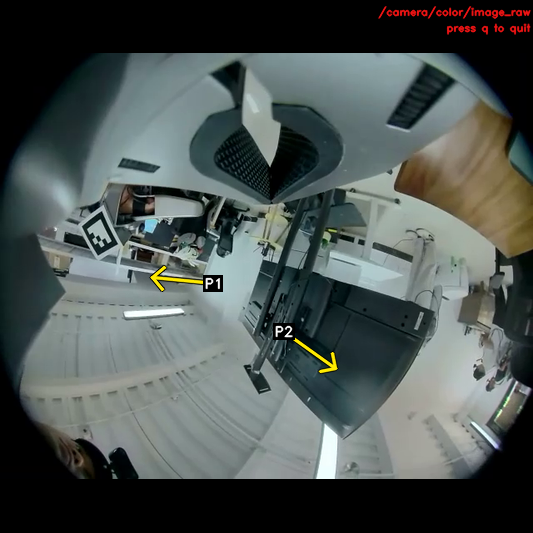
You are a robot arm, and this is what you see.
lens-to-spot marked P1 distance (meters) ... 3.11
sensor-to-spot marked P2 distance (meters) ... 0.43
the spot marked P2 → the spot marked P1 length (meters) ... 4.77
